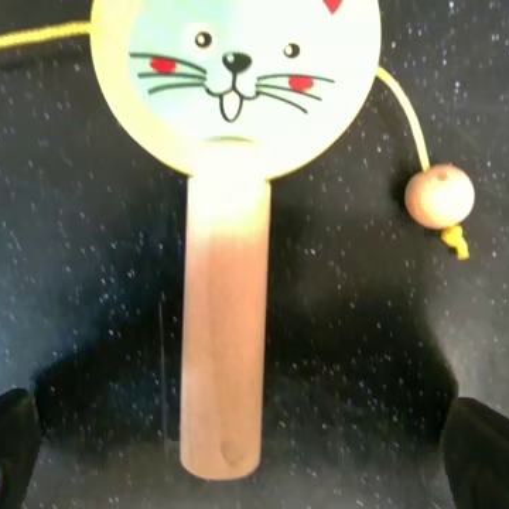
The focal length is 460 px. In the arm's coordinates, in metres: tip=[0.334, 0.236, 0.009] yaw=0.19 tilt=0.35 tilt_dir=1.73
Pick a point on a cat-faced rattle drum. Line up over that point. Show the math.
Cat-faced rattle drum: at (219, 225)
Going straight down, the gripper lands at: (242, 401)
Offset right in the image ≈ -0.005 m
Offset up in the image ≈ 0.039 m
Image right, in the arm's axes = (cos(yaw), sin(yaw)) = (cos(0.19), sin(0.19)) = (0.982, 0.189)
Image up, in the arm's axes = (-sin(yaw), cos(yaw)) = (-0.189, 0.982)
Move = offset right · image right + offset up · image up = -0.005 · (0.982, 0.189) + 0.039 · (-0.189, 0.982) = (-0.012, 0.037) m
Target = tip + move = (0.334, 0.236) + (-0.012, 0.037) = (0.322, 0.273) m
Distance to move = √((-0.012)² + 0.037²) = 0.039 m
Lined up already (within 0.02 m)? 0.039 ≥ 0.02, so no
